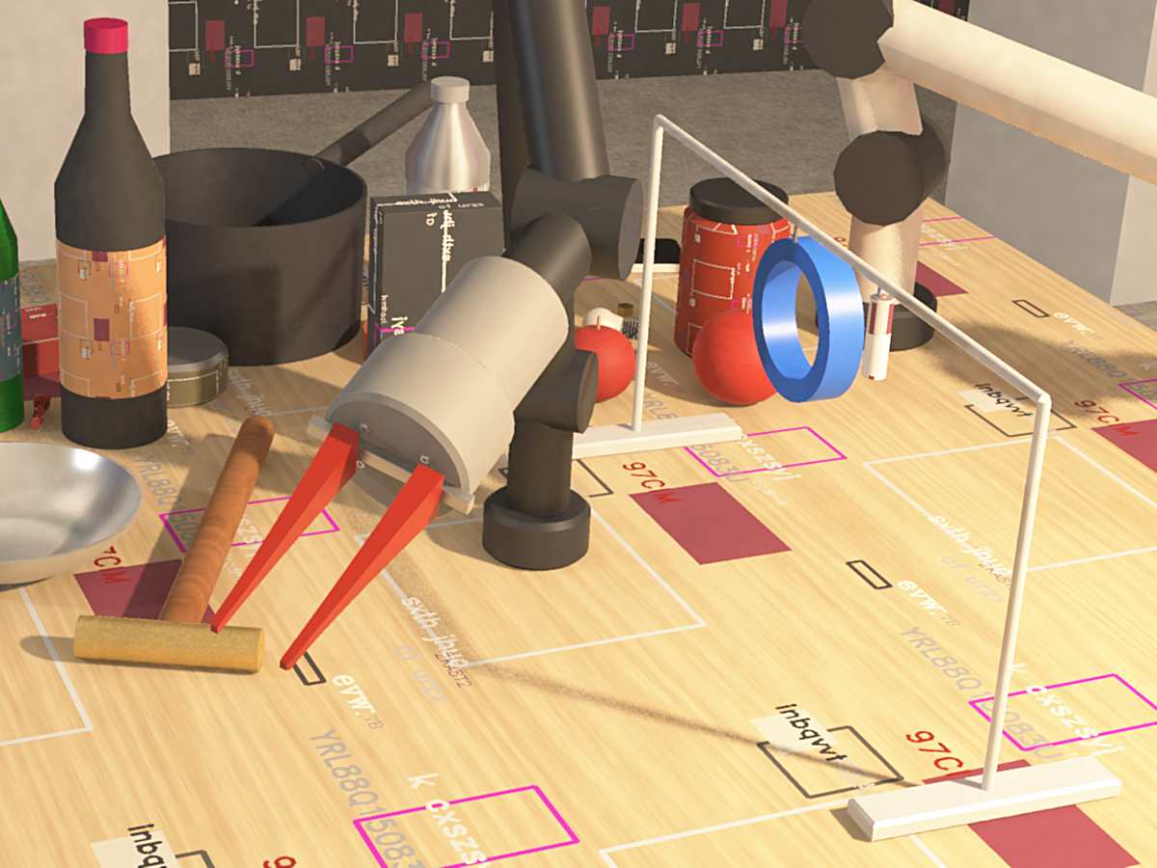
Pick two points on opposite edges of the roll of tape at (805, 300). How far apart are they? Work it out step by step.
Physical span ≈ 10.3 cm
Endpoints: (797, 237), (818, 401)
Span in pixels = √((818 − 797)² + (401 − 237)²) = 165 px
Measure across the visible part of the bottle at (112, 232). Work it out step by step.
Physical span ≈ 7.5 cm
Endpoints: (55, 234), (163, 232)
Span in pixels = √((163 − 55)² + (234 − 232)²) = 108 px
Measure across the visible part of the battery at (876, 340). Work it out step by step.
Physical span ≈ 5.3 cm
Endpoints: (872, 379), (882, 293)
Span in pixels = √((882 − 872)² + (379 − 293)²) = 87 px
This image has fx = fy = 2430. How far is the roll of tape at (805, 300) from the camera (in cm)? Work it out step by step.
Distance = focal length × physical span ÷ span in pixels = 2430 × 10.3 ÷ 165 = 151.7 cm
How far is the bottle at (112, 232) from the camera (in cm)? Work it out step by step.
Distance = focal length × physical span ÷ span in pixels = 2430 × 7.5 ÷ 108 = 168.8 cm
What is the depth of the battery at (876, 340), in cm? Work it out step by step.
Distance = focal length × physical span ÷ span in pixels = 2430 × 5.3 ÷ 87 = 148.0 cm
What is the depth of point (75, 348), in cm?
170.8
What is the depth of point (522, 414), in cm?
156.4
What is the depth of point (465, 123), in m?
1.939
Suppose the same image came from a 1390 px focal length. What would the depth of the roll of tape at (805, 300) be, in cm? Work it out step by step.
Distance = focal length × physical span ÷ span in pixels = 1390 × 10.3 ÷ 165 = 86.8 cm
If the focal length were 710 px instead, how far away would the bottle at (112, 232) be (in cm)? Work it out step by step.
Distance = focal length × physical span ÷ span in pixels = 710 × 7.5 ÷ 108 = 49.3 cm
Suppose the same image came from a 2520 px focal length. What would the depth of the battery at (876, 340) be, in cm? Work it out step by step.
Distance = focal length × physical span ÷ span in pixels = 2520 × 5.3 ÷ 87 = 153.5 cm
